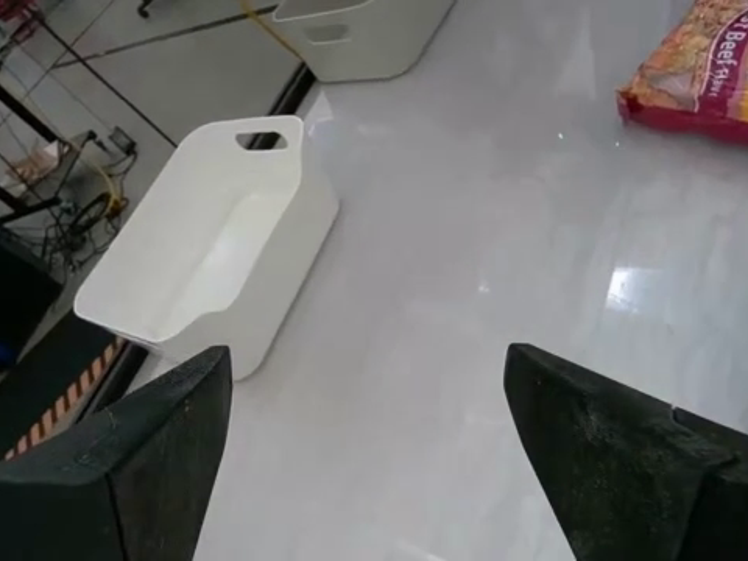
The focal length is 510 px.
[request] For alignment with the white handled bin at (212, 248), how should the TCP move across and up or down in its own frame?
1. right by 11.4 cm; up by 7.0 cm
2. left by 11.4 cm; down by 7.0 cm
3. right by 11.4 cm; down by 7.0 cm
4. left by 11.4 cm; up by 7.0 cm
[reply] 2
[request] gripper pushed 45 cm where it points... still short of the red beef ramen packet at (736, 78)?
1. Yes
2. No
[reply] 2
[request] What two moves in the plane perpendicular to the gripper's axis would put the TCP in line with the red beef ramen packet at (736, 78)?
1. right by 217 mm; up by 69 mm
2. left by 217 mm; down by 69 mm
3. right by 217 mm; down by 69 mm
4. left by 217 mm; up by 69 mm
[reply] 1
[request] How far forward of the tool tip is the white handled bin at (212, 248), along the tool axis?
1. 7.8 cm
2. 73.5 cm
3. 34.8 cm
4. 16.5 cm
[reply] 3
